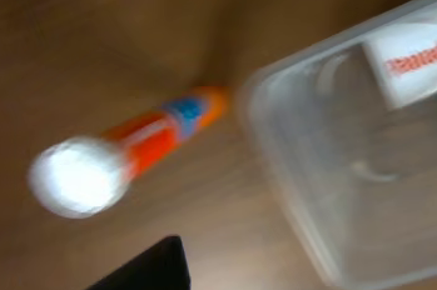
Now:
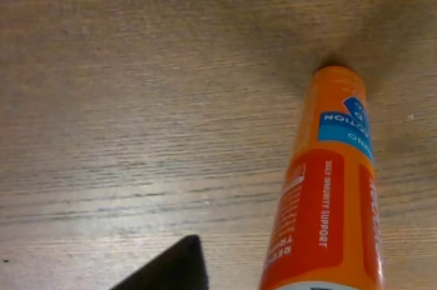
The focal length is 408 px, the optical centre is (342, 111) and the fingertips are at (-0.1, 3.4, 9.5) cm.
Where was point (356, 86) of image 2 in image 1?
[207, 88]
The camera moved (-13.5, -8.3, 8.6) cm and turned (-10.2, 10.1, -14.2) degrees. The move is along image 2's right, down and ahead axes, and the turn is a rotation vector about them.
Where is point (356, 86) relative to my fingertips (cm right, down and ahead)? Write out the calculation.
In image 1: (207, 88)
Lens distortion: small
Without the rotation = (207, 88) rotated by (10.2, -10.1, 14.2) degrees = (136, -37)
Parallax in x = 136 − 356 = -220 px
Pixels from centre = 136 − 342 = -206 px
Depth = (focal length × move right − pixels from centre × move ahead) ÷ parallax = (408 × (-13.5) − (-206) × 8.6) ÷ (-220) = (-5508 − (-1771.6)) ÷ (-220) = -3736.4 ÷ (-220) = 17.0 cm
Right of the camera = (x − centre x) × depth ÷ focal length = (356 − 342) × 17.0 ÷ 408 = 0.6 cm
Down from the camera = (y − centre y) × depth ÷ focal length = (86 − 111) × 17.0 ÷ 408 = -1.0 cm
From the fingertips = (right, down, depth) − fingertips = (0.6, -1.0, 17.0) − (-0.1, 3.4, 9.5) = (0.7, -4.4, 7.5) cm
Would closing now pinch that exact spot? no
